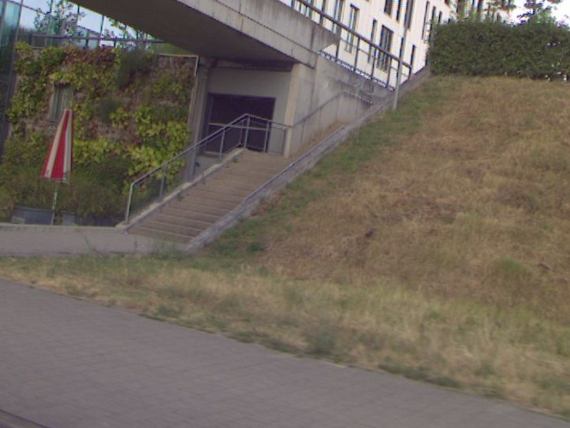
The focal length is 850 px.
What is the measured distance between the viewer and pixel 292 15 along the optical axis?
77.1 ft

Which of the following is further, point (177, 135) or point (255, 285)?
point (177, 135)

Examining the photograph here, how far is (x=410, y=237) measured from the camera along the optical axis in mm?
15666

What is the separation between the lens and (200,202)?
19.9 m

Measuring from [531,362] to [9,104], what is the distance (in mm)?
25498

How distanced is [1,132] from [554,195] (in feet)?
66.4

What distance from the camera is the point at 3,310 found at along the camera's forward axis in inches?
310

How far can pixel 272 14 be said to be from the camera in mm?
22540

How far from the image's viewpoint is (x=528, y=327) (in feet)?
34.6

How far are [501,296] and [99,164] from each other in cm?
1683

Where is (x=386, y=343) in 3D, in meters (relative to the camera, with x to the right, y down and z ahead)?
(1.00, 1.23, 8.41)

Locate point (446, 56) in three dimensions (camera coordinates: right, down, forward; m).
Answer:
(4.61, -4.34, 24.06)

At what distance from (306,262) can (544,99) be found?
9.70 m

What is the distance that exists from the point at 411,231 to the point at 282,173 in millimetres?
5793

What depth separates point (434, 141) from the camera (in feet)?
65.0

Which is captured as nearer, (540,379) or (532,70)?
(540,379)

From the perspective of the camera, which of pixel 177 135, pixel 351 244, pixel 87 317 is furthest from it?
pixel 177 135

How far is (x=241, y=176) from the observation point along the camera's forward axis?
21180 millimetres

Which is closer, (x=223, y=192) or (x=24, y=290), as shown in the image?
(x=24, y=290)

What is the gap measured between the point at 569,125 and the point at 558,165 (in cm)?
221

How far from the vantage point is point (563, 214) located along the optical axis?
16447 mm

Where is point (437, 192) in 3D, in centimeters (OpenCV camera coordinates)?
(315, -44, 1739)

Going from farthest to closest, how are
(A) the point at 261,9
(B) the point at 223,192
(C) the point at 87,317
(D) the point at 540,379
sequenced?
1. (A) the point at 261,9
2. (B) the point at 223,192
3. (C) the point at 87,317
4. (D) the point at 540,379
